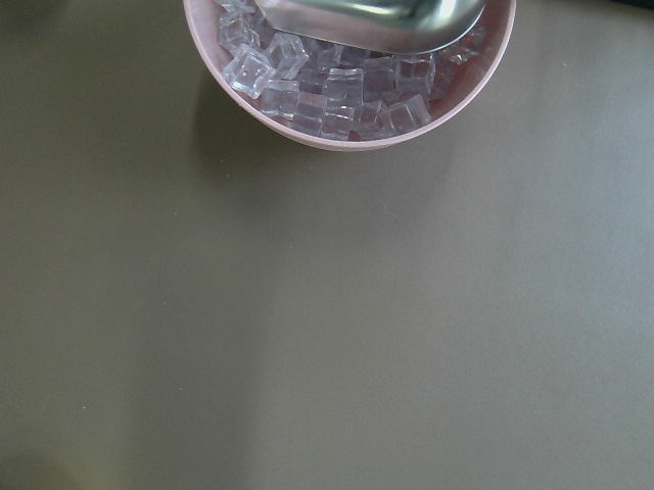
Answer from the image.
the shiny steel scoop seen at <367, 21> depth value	12 inches
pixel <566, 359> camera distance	14 inches
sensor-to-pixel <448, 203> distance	15 inches
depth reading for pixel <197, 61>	15 inches
